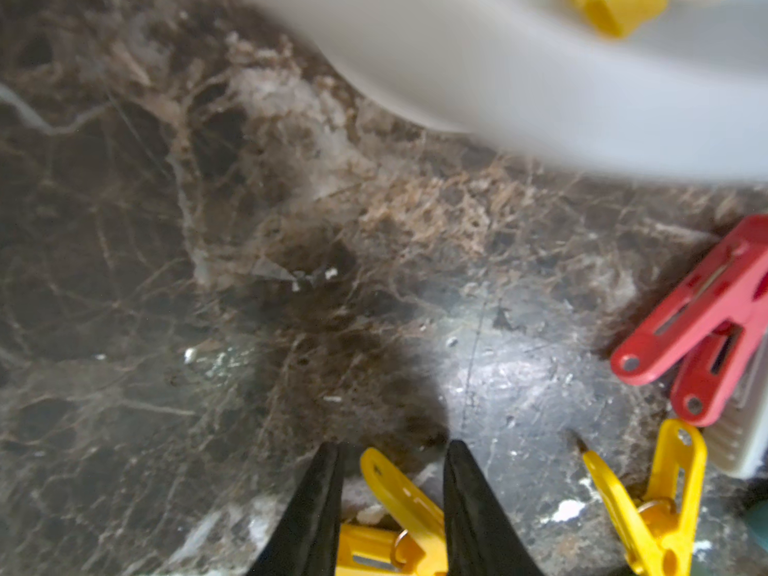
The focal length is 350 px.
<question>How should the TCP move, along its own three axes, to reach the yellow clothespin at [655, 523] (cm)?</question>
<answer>right by 8.0cm, down by 2.4cm and back by 0.2cm</answer>
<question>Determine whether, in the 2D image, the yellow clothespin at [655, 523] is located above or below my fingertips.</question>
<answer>below</answer>
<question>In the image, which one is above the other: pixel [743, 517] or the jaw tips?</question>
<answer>the jaw tips</answer>
